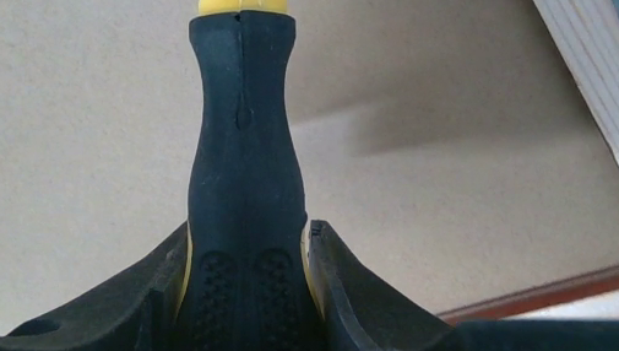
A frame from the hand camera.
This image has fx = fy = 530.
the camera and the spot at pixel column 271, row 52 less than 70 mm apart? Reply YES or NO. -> NO.
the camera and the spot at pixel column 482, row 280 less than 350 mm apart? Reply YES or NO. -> YES.
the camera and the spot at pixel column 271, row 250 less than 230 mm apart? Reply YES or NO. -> YES.
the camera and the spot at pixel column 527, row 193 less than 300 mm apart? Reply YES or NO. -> YES.
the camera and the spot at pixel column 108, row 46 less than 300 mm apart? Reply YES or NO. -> YES.
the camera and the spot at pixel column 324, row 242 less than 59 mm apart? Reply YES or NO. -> NO.
